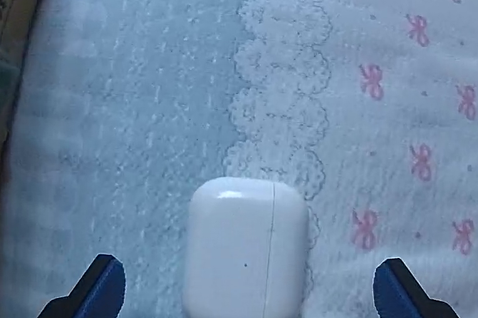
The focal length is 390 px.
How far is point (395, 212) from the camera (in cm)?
14.2
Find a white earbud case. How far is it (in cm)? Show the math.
Location: (247, 258)
Endpoints: (186, 255), (307, 263)
Span in pixels = √((307 - 186)² + (263 - 255)²) = 121 px
Actual span ≈ 4.1 cm
Distance from the camera = focal length · actual span / span in pixels = 390 · 4.1 / 121 = 13.2 cm
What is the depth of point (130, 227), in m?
0.13
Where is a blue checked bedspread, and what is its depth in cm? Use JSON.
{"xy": [150, 28], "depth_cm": 14.4}
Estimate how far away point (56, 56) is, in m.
0.14
